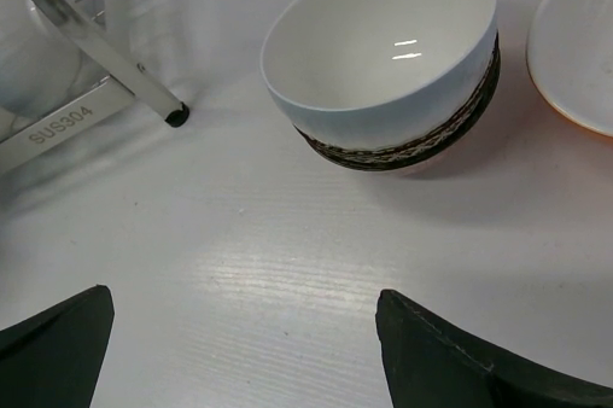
Input: Under 20 cm from my fingertips to the white bowl at (x=582, y=31)?
Options: Yes | No
Output: No
